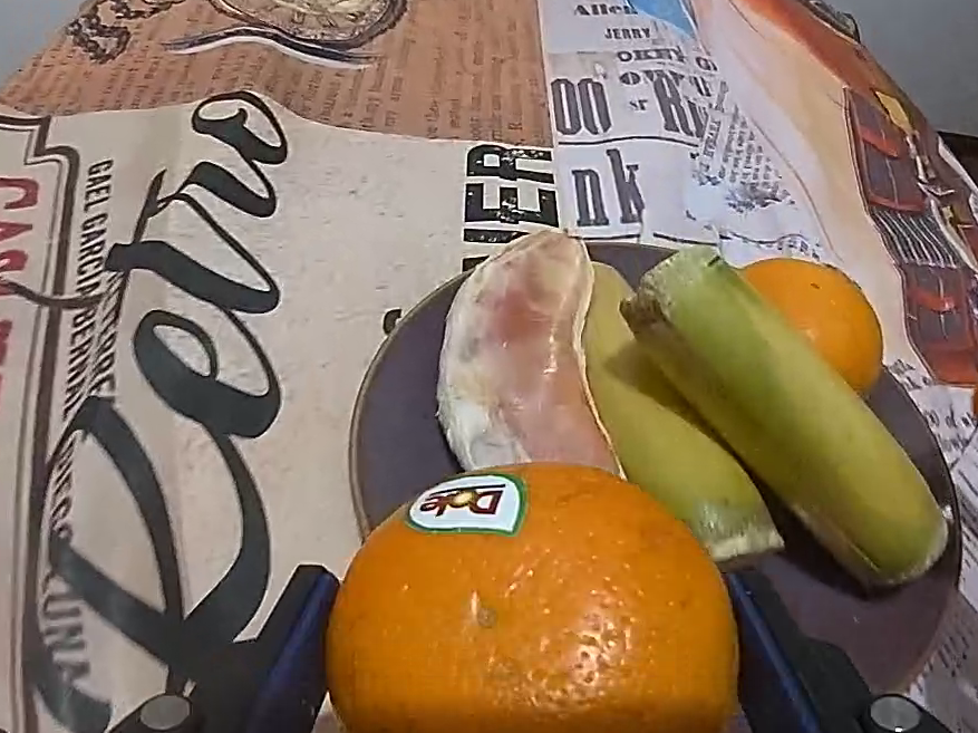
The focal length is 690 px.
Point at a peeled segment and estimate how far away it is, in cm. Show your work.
Pixel: (516, 397)
Opposite edges: (440, 372), (583, 351)
Apparent size = sqrt((583 - 440)^2 + (372 - 351)^2) = 145 px
True size: about 4.2 cm
Distance = focal length * true size / apparent size = 690 * 4.2 / 145 = 20.0 cm
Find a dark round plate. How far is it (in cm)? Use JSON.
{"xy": [398, 442], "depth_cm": 18.9}
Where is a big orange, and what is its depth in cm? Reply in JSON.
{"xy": [529, 638], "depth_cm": 8.6}
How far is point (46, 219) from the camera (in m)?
0.24
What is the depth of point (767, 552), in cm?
16.6
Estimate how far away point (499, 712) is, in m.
0.08
